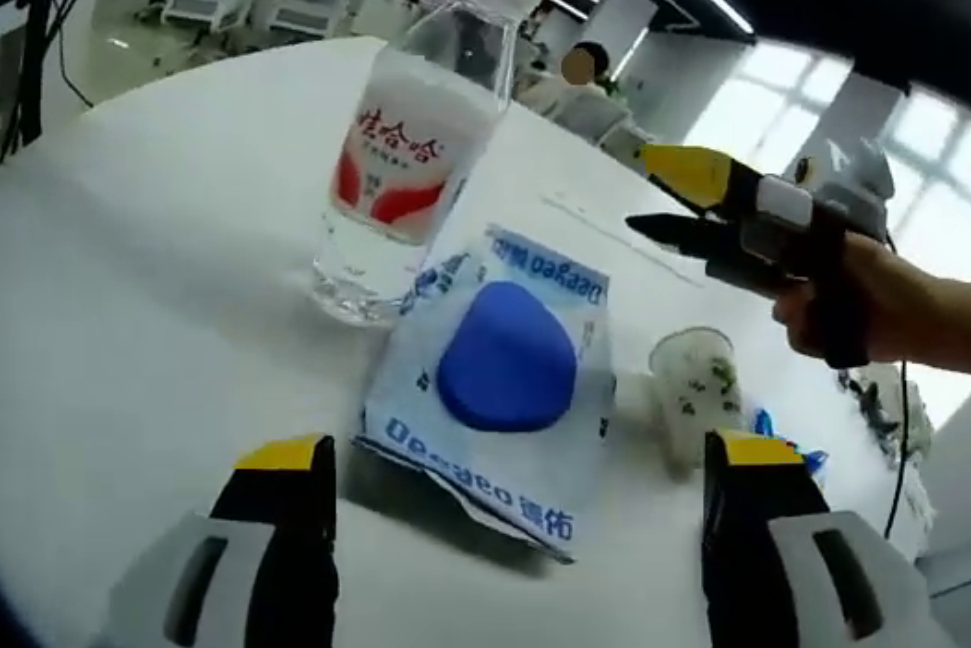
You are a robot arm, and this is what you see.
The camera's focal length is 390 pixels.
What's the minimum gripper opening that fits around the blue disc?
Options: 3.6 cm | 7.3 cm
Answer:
7.3 cm
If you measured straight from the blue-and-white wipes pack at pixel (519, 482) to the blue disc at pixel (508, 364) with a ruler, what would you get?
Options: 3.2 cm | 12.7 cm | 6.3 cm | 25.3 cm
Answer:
6.3 cm
